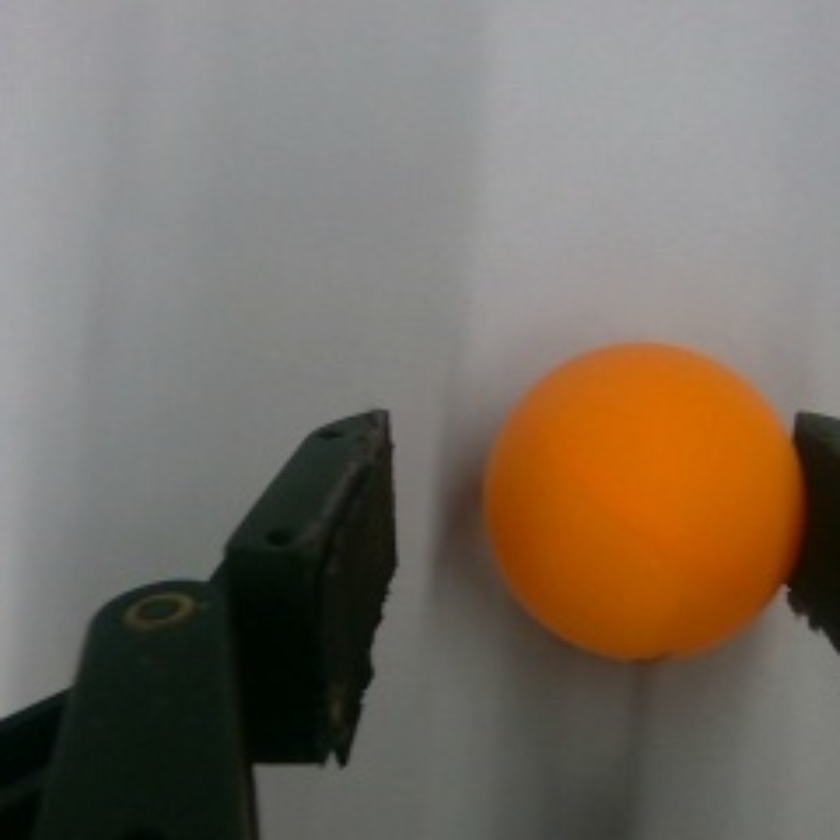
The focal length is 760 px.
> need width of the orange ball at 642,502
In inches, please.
1.5 in or so.
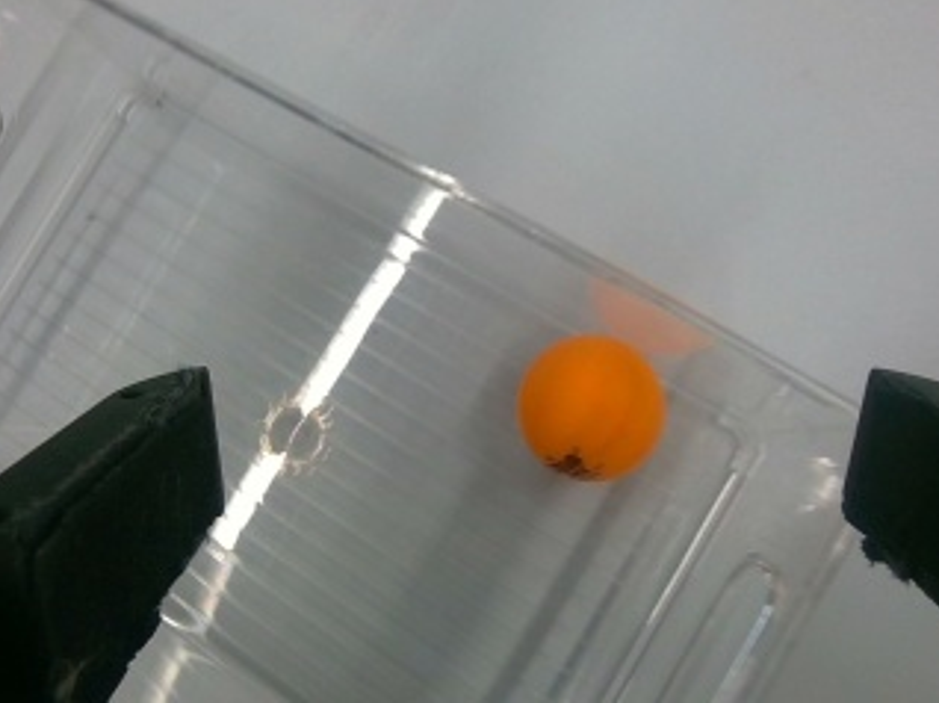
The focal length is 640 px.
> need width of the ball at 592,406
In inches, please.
1.6 in or so.
